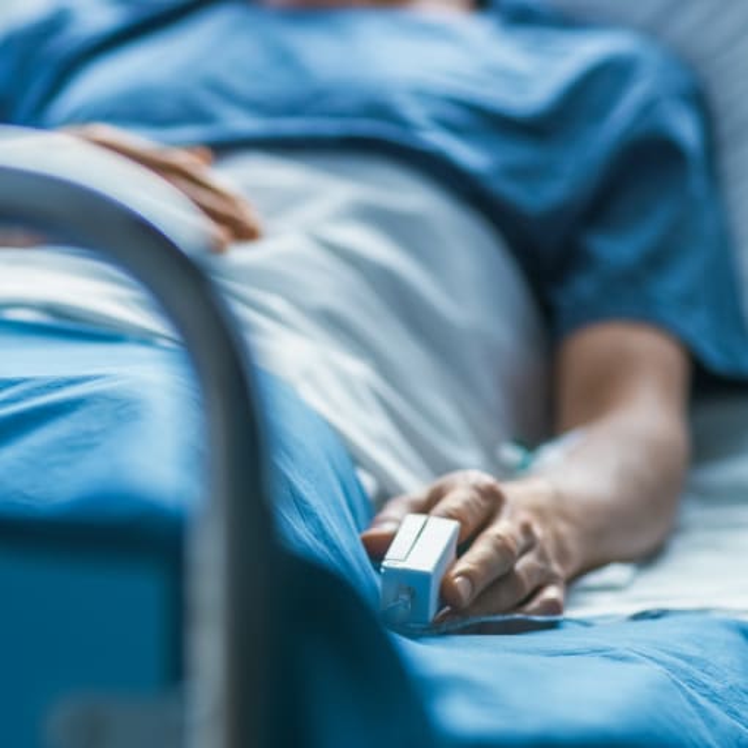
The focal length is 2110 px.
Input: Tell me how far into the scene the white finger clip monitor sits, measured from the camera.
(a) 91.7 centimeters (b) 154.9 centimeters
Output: (a) 91.7 centimeters
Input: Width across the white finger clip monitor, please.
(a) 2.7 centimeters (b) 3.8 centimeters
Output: (a) 2.7 centimeters
